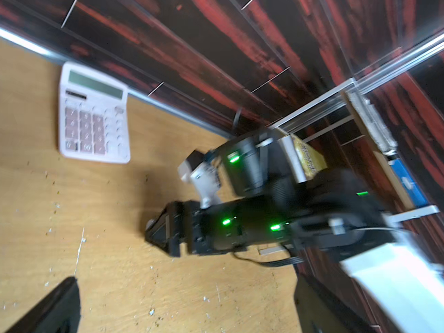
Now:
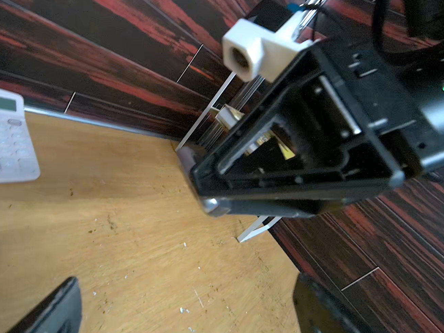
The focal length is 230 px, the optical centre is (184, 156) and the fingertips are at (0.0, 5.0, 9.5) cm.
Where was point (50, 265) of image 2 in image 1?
[127, 237]
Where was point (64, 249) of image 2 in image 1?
[136, 227]
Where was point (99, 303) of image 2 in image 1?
[153, 275]
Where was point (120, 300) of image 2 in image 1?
[166, 277]
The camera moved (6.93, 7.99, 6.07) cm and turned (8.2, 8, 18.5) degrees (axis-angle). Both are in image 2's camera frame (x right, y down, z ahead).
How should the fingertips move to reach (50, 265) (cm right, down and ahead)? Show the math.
Same point in image 1: (127, 237)
Lens distortion: small
Without the rotation = (127, 237) rotated by (-8.2, -8, -18.5) degrees = (125, 301)
Disparity in x = 125 - 50 = 75 px
Pixels from centre = 125 - 184 = -59 px
Depth = (focal length · move right - pixels from centre · move ahead) / disparity = (230 · 6.93 - (-59) · 6.07) / 75 = (1593.9 - (-358.13)) / 75 = 1952.03 / 75 = 26.0 cm
Right of the camera ≈ -15.3 cm
Down from the camera ≈ 11.5 cm
From the fingertips = (right, down, depth) - fingertips = (-15.3, 11.5, 26.0) - (0.0, 5.0, 9.5) = (-15.3, 6.5, 16.5) cm
If I closed now, would that point be between the fingertips? no
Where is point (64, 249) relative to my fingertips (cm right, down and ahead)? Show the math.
Same point in image 1: (136, 227)
Lens distortion: small
Without the rotation = (136, 227) rotated by (-8.2, -8, -18.5) degrees = (131, 286)
Disparity in x = 131 - 64 = 67 px
Pixels from centre = 131 - 184 = -53 px
Depth = (focal length · move right - pixels from centre · move ahead) / disparity = (230 · 6.93 - (-53) · 6.07) / 67 = (1593.9 - (-321.71)) / 67 = 1915.61 / 67 = 28.6 cm
Right of the camera ≈ -15.1 cm
Down from the camera ≈ 10.8 cm
From the fingertips = (right, down, depth) - fingertips = (-15.1, 10.8, 28.6) - (0.0, 5.0, 9.5) = (-15.1, 5.8, 19.1) cm
If I closed now, would that point be between the fingertips? no
